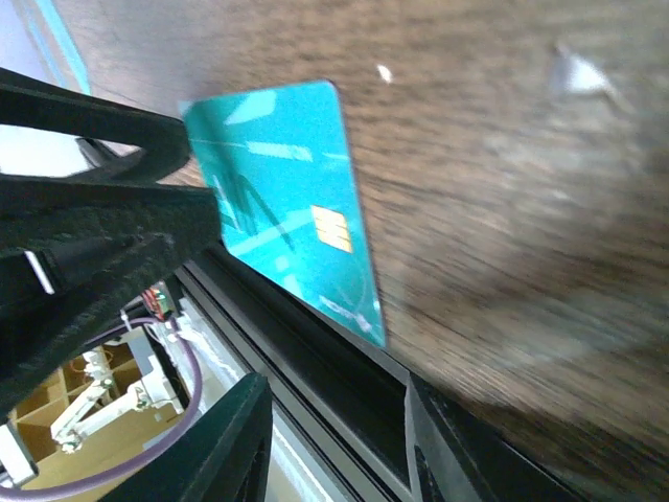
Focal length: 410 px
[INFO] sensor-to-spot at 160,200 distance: 9.9 centimetres
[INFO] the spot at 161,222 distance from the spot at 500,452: 8.8 centimetres
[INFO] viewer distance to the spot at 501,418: 6.5 centimetres
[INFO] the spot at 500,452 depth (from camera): 6.0 centimetres
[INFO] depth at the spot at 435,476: 7.8 centimetres
